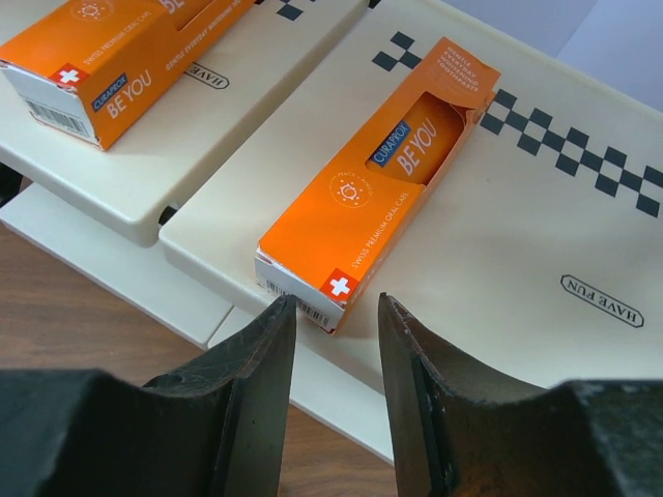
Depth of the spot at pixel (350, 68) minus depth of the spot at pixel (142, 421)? 189 mm
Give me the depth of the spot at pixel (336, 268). 137 mm
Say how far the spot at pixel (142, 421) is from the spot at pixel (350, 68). 228 mm
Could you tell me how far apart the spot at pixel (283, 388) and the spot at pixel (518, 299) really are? 122 mm
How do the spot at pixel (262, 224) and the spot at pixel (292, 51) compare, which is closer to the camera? The spot at pixel (262, 224)
